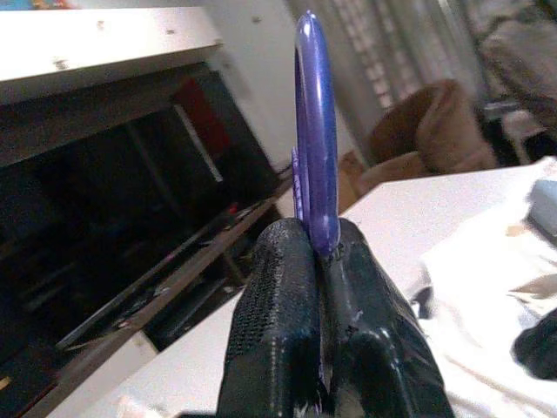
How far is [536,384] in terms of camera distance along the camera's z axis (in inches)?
9.07

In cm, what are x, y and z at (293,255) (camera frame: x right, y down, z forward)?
(0.2, 0.9, 7.2)

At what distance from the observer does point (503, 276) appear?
0.328m

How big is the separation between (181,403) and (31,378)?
0.755 m

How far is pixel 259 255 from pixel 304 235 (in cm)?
1.1

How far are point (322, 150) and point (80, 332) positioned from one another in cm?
135.9

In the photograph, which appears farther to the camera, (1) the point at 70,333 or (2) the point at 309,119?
(1) the point at 70,333

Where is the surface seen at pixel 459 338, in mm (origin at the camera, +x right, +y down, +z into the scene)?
(151, 109, 299)

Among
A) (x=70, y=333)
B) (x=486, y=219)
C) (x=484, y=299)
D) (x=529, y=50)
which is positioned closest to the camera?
(x=484, y=299)

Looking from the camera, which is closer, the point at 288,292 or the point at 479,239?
the point at 288,292

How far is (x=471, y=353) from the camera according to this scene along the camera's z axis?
0.277m

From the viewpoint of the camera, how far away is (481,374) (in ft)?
0.841

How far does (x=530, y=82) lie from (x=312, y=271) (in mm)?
1020

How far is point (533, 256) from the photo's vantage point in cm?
31.7

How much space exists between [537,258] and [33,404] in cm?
119.1

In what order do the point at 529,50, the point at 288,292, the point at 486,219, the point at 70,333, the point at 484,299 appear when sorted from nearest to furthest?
1. the point at 288,292
2. the point at 484,299
3. the point at 486,219
4. the point at 529,50
5. the point at 70,333

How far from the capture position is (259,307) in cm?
6.2

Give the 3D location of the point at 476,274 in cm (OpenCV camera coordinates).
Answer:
(19.3, 6.4, 34.9)

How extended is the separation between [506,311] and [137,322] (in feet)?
3.780

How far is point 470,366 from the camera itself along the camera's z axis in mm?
269

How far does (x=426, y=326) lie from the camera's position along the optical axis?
0.340 metres

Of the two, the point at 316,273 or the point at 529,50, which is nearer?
the point at 316,273

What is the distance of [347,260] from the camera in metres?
0.070
